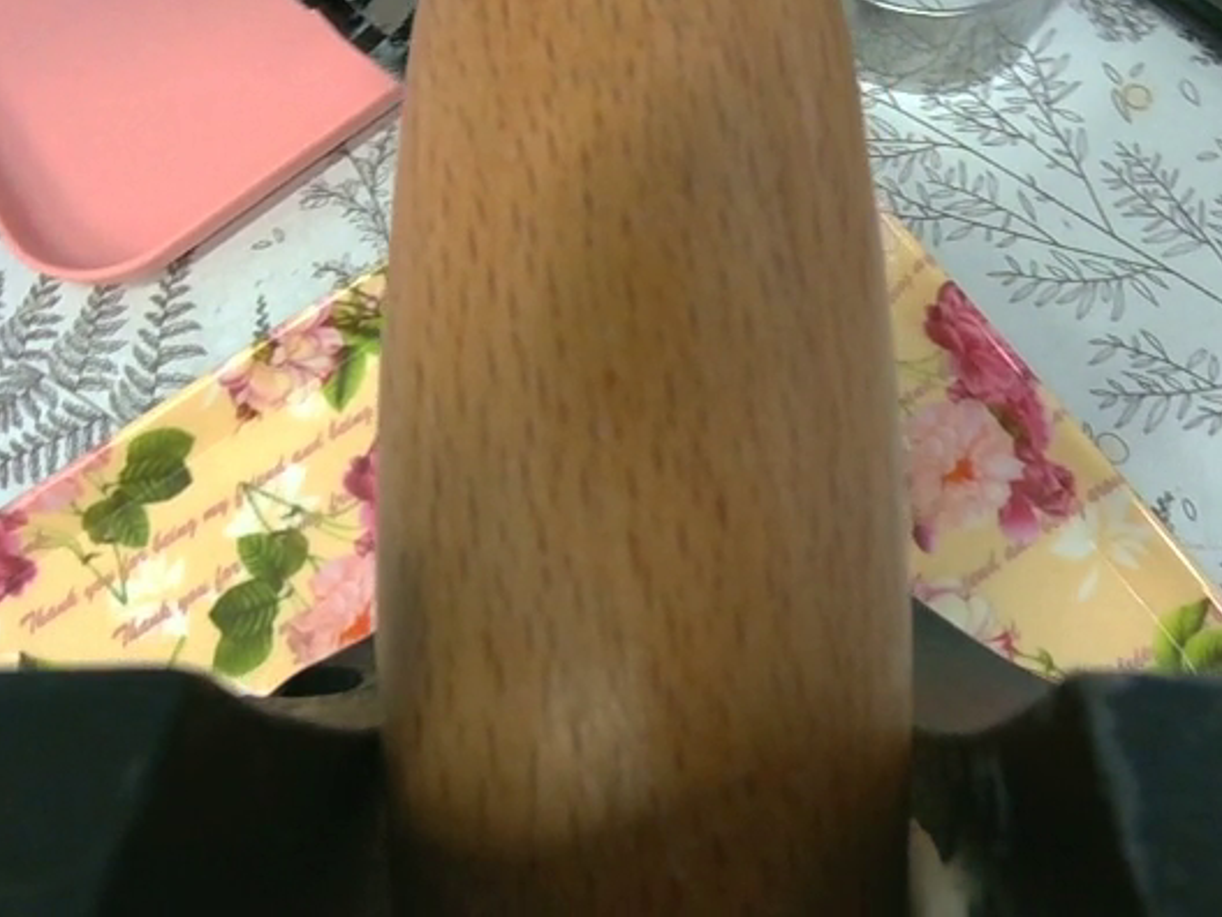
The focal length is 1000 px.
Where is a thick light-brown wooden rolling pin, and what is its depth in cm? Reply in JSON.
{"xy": [642, 640], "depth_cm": 5.0}
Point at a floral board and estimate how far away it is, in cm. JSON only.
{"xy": [179, 556], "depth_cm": 25.0}
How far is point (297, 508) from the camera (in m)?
0.252
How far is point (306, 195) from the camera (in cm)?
28.5
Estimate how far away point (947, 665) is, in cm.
7.8
